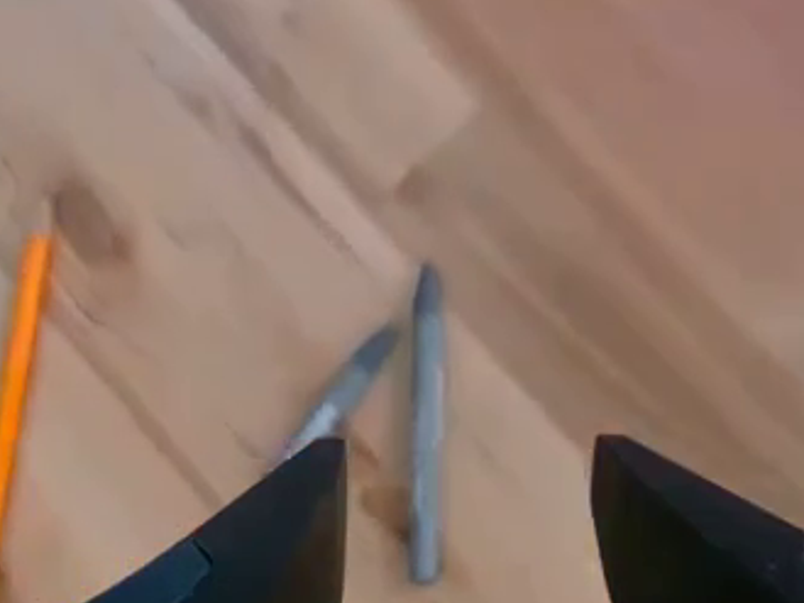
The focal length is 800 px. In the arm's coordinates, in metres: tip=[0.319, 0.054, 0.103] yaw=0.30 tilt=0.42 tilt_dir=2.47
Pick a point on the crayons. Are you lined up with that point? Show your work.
Crayons: pixel (428, 423)
Going straight down, the gripper lands at: (543, 398)
Gap right in the picture ≈ -0.031 m
Gap up in the picture ≈ -0.007 m
Picture right, in the arm's axes = (cos(yaw), sin(yaw)) = (cos(0.30), sin(0.30)) = (0.955, 0.296)
Picture up, in the arm's axes = (-sin(yaw), cos(yaw)) = (-0.296, 0.955)
Move = gap right · picture right + gap up · picture up = -0.031 · (0.955, 0.296) + (-0.007) · (-0.296, 0.955) = (-0.028, -0.016) m
Goal = tip + move = (0.319, 0.054) + (-0.028, -0.016) = (0.291, 0.038) m
Length of the move = √((-0.028)² + (-0.016)²) = 0.032 m
Lined up (within 0.02 m)? 0.032 ≥ 0.02, so no
